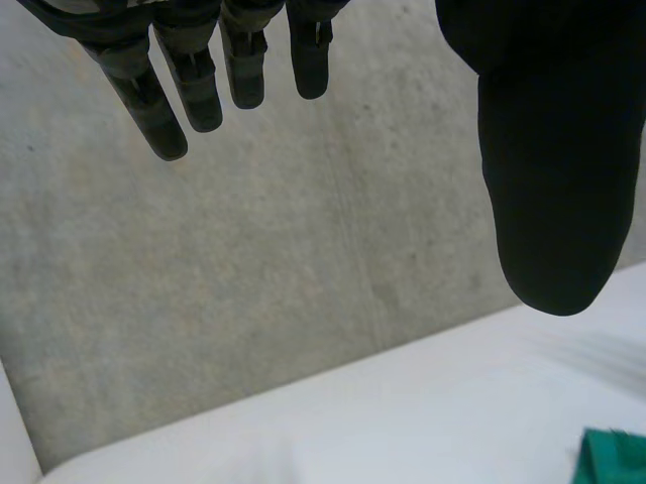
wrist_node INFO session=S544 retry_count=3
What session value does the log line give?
The log line gives the session as S544.
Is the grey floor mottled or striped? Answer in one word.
Mottled
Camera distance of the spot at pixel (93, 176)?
59.2 centimetres.
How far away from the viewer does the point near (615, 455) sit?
31.8 centimetres.
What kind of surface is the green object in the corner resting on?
It appears to be on a smooth white surface, like a tabletop.
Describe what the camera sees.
Black robotic fingers reach in from the top of the view, over a grey floor. A smooth white surface runs along the bottom, and part of a green object shows in the lower right corner.
